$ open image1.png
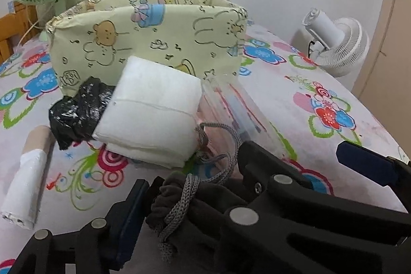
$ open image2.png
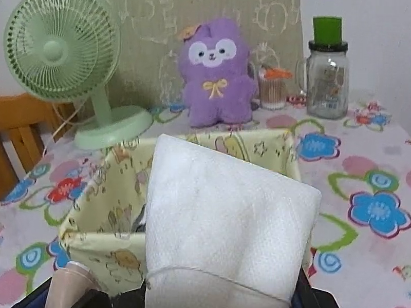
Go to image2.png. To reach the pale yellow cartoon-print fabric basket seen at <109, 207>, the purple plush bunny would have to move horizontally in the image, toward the left.
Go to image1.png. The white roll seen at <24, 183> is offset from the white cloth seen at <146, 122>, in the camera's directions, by 4 in left, 2 in down and 1 in back.
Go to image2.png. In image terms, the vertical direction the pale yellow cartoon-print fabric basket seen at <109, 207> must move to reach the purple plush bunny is up.
